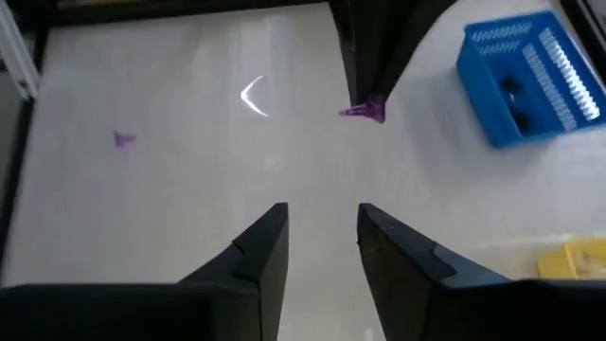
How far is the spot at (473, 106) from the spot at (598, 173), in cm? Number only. 15.7
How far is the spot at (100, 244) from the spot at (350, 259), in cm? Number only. 26.6
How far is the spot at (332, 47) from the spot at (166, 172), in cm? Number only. 26.5
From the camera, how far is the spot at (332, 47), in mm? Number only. 412
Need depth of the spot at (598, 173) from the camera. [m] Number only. 0.352
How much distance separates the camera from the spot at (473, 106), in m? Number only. 0.380
